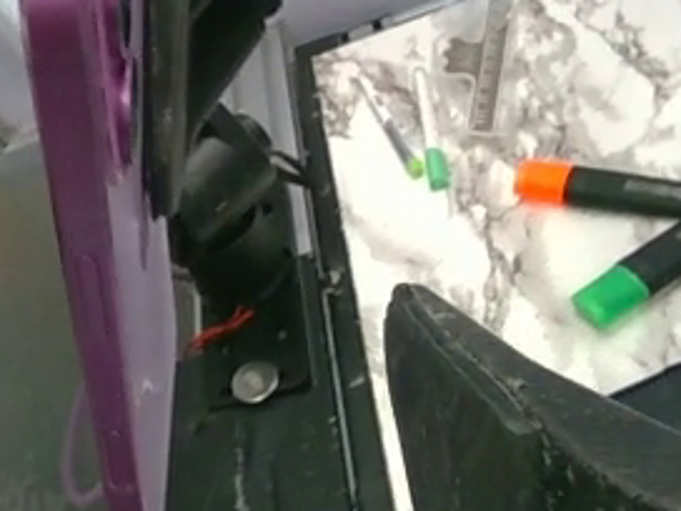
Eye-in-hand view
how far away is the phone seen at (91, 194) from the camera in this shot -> That's 118 mm.
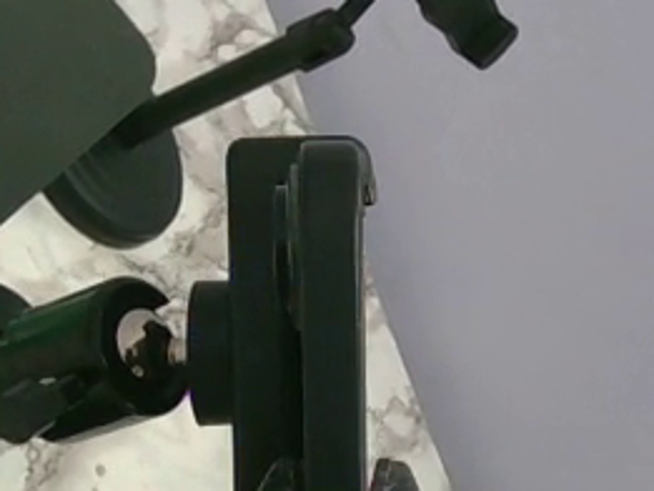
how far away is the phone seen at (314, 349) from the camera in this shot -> That's 118 mm.
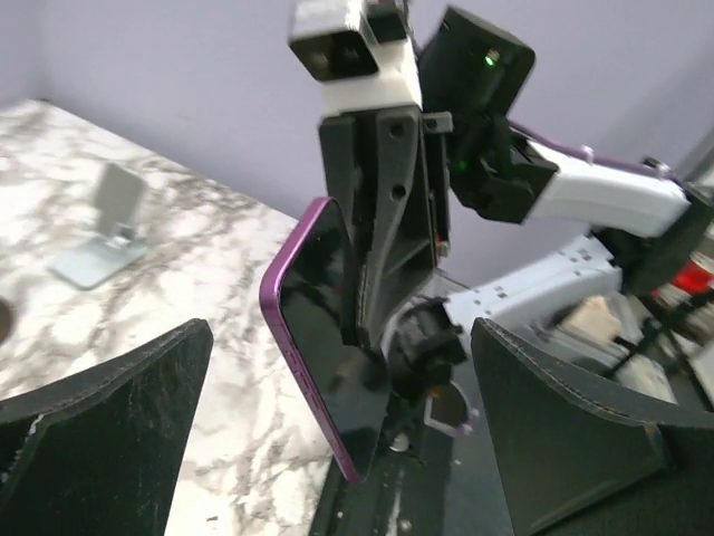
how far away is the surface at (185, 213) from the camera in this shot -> That's 714 mm.
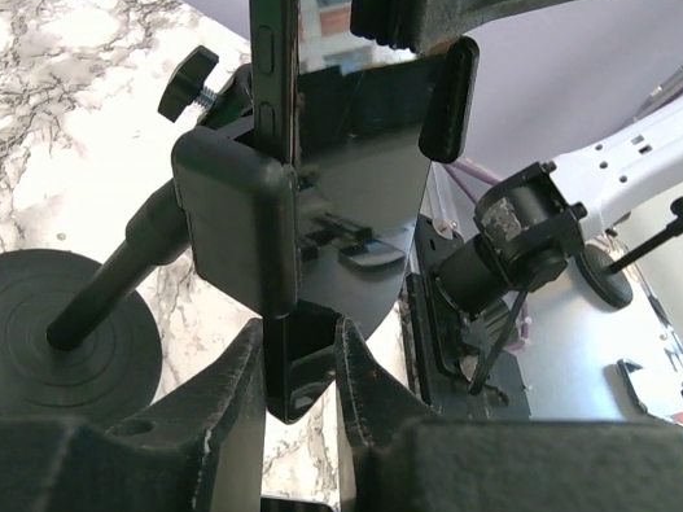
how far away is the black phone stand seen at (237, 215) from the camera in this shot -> That's 89 mm.
